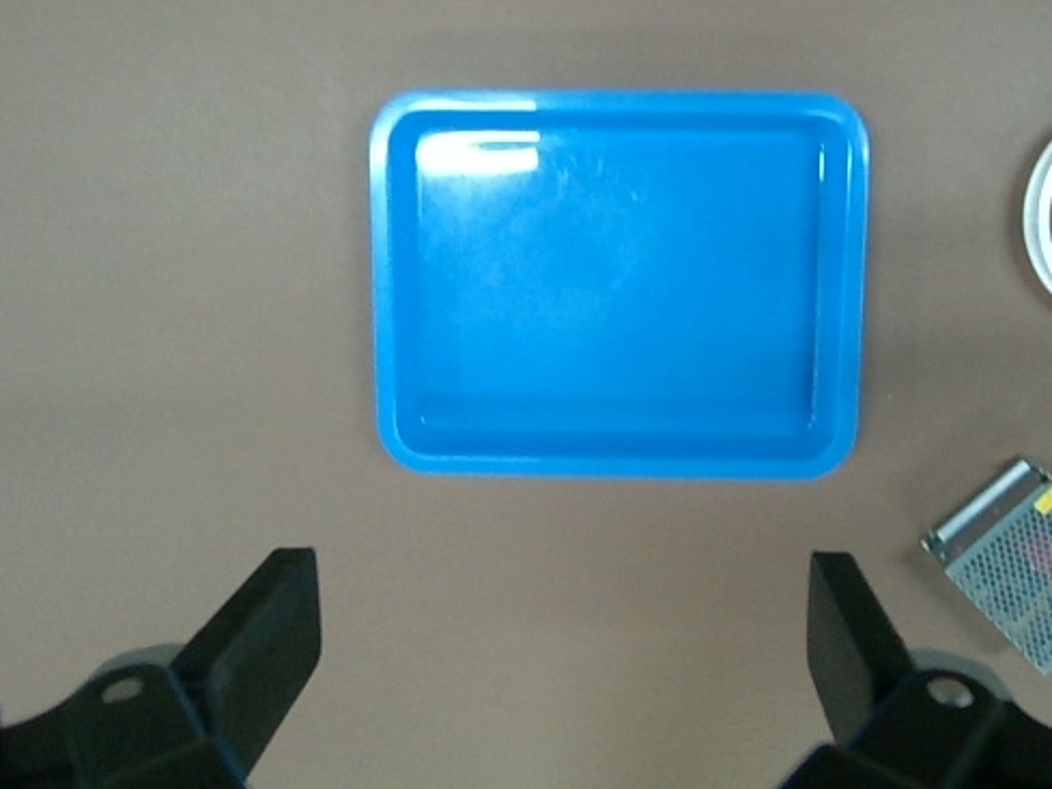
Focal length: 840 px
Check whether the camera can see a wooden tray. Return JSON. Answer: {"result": false}
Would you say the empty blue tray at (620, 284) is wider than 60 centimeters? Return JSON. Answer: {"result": false}
